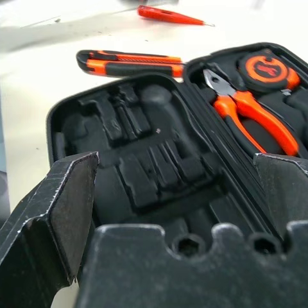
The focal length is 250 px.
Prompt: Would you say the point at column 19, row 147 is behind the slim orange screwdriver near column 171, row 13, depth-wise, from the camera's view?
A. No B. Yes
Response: A.

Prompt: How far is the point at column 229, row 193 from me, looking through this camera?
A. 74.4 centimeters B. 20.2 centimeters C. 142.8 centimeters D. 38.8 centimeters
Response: B.

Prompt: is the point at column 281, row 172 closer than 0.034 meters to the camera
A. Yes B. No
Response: B.

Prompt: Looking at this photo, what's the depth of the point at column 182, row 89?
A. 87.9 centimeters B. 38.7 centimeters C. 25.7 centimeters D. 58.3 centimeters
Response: C.

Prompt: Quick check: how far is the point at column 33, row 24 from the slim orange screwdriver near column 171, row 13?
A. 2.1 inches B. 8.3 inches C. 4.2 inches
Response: B.

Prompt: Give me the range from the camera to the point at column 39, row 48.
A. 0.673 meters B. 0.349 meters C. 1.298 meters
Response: B.

